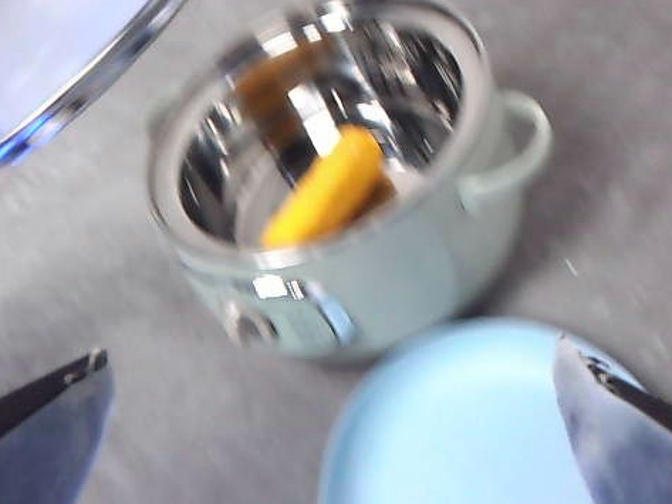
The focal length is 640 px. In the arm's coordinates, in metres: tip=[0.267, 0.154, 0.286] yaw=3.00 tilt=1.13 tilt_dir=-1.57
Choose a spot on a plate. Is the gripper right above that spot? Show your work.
Plate: at (472, 459)
Going straight down, the gripper lands: below the picture
Error right in the picture ≈ 0.004 m
Error up in the picture ≈ 0.090 m
Picture right, in the arm's axes = (cos(yaw), sin(yaw)) = (cos(3.00), sin(3.00)) = (-0.990, 0.141)
Picture up, in the arm's axes = (-sin(yaw), cos(yaw)) = (-0.141, -0.990)
Move = error right × picture right + error up × picture up = 0.004 × (-0.990, 0.141) + 0.090 × (-0.141, -0.990) = (-0.017, -0.089) m
Target = tip + move = (0.267, 0.154) + (-0.017, -0.089) = (0.250, 0.065) m
Length of the move = √((-0.017)² + (-0.089)²) = 0.091 m
Lined up (within 0.02 m)? 0.091 ≥ 0.02, so no
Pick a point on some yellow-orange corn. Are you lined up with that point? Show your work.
Yellow-orange corn: at (321, 185)
Going straight down, the gripper lands: below the picture
Error right in the picture ≈ -0.065 m
Error up in the picture ≈ 0.255 m
Picture right, in the arm's axes = (cos(yaw), sin(yaw)) = (cos(3.00), sin(3.00)) = (-0.990, 0.141)
Picture up, in the arm's axes = (-sin(yaw), cos(yaw)) = (-0.141, -0.990)
Move = error right × picture right + error up × picture up = -0.065 × (-0.990, 0.141) + 0.255 × (-0.141, -0.990) = (0.028, -0.262) m
Target = tip + move = (0.267, 0.154) + (0.028, -0.262) = (0.295, -0.108) m
Length of the move = √(0.028² + (-0.262)²) = 0.263 m
Lined up (within 0.02 m)? 0.263 ≥ 0.02, so no
